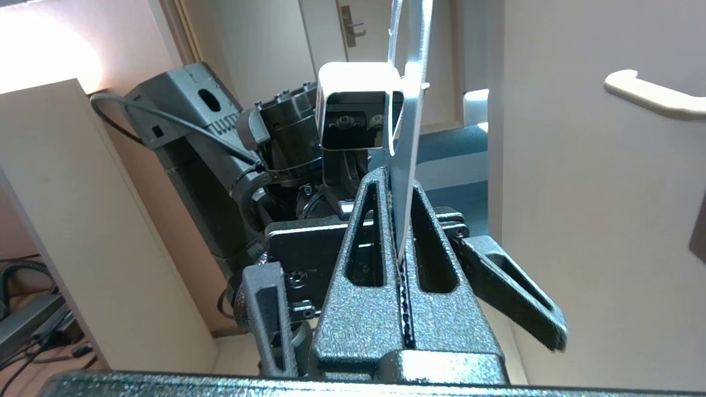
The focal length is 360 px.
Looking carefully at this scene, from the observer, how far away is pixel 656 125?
0.361 m

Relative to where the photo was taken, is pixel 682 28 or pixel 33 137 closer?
pixel 682 28

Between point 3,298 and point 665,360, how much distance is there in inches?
65.57

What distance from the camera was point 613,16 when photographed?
39.9 centimetres

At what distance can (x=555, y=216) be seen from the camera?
2.139 ft

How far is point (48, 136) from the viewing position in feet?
2.911

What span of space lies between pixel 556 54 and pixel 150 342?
128.9 centimetres

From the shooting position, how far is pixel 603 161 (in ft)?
1.532

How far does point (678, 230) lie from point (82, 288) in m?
1.196

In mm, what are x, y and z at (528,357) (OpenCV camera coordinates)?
(497, 444, 1015)

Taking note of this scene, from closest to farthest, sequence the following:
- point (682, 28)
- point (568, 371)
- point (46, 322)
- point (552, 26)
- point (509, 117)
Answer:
point (682, 28), point (552, 26), point (568, 371), point (509, 117), point (46, 322)

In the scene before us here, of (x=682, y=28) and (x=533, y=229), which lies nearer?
(x=682, y=28)

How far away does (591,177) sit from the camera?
19.75 inches

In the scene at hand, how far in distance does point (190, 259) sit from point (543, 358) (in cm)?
116.3

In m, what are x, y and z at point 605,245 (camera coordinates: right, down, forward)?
(0.348, 0.058, 0.490)

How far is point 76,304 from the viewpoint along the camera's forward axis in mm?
893

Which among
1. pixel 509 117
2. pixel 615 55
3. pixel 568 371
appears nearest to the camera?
pixel 615 55

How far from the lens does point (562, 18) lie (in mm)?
506

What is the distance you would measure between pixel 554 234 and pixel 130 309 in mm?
1142

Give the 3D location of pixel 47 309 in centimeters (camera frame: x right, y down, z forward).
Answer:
(-96.9, 33.2, 109.9)

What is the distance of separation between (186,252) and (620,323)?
125.8cm

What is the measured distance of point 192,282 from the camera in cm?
133.9
